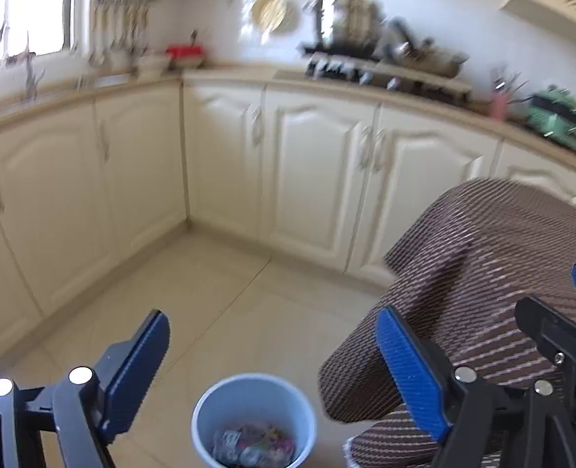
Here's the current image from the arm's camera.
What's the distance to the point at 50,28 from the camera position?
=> 886 mm.
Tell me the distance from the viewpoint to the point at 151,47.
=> 1402 mm.
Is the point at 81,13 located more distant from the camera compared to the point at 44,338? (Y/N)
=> Y.
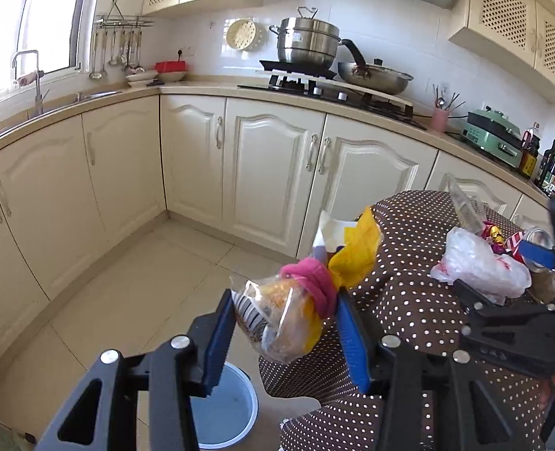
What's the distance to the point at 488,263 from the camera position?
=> 163 mm.
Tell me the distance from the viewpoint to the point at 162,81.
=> 1303 mm.
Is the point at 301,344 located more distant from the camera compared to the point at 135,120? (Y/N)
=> N.
